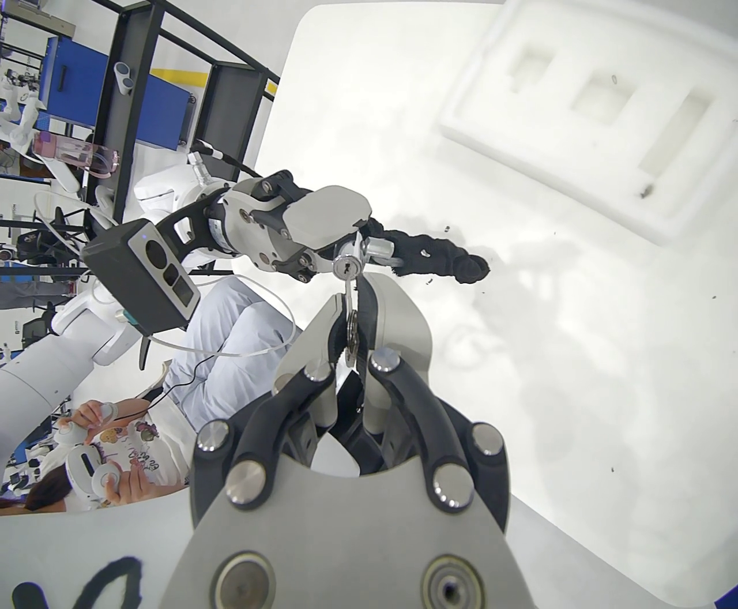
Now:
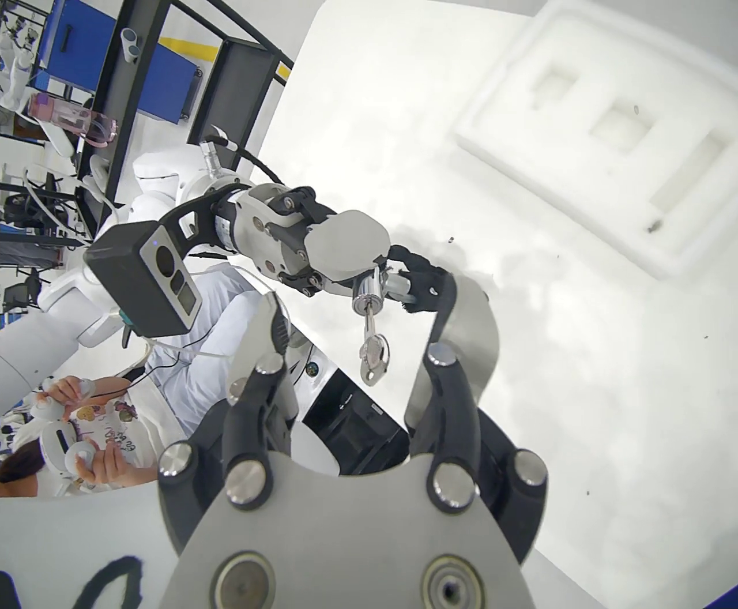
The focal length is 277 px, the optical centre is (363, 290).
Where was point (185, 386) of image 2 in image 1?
[203, 401]
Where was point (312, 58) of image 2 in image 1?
[298, 66]
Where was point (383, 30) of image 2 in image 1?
[362, 35]
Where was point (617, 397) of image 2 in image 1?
[630, 368]
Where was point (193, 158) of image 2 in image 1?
[186, 173]
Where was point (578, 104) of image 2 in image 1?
[556, 81]
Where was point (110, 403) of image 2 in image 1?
[131, 424]
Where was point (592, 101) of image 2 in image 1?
[570, 77]
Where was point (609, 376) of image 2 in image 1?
[619, 348]
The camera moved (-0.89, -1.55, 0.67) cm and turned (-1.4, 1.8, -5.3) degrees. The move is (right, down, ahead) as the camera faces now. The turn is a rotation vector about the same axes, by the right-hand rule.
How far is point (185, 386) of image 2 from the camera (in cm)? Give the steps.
Same point in image 1: (203, 401)
Lens distortion: small
Corrected for the turn = (203, 401) rotated by (1.4, -1.8, 5.3) degrees = (183, 380)
Shift in y = 380 - 386 = -6 px, too small to triangulate
Depth ≈ 78.2 cm
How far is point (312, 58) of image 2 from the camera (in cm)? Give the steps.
Same point in image 1: (298, 66)
Lens distortion: too large to triangulate
Depth ≈ 52.6 cm
